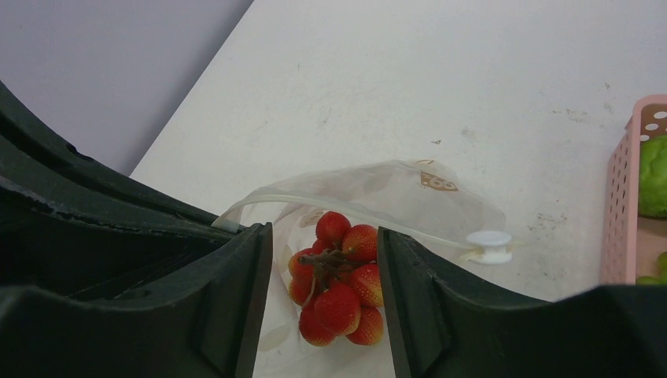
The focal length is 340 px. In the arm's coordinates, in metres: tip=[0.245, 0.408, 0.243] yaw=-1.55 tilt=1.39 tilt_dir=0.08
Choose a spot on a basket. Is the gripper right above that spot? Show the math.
Basket: at (633, 256)
Where the gripper would land: (394, 315)
Error right in the picture ≈ 0.184 m
Error up in the picture ≈ 0.020 m
Picture right, in the arm's axes = (cos(yaw), sin(yaw)) = (cos(-1.55), sin(-1.55)) = (0.021, -1.000)
Picture up, in the arm's axes = (-sin(yaw), cos(yaw)) = (1.000, 0.021)
Move = error right × picture right + error up × picture up = 0.184 × (0.021, -1.000) + 0.020 × (1.000, 0.021) = (0.024, -0.184) m
New position = tip + move = (0.245, 0.408) + (0.024, -0.184) = (0.269, 0.224) m
Distance to move = √(0.024² + (-0.184)²) = 0.186 m
Lined up (within 0.02 m)? 0.186 ≥ 0.02, so no
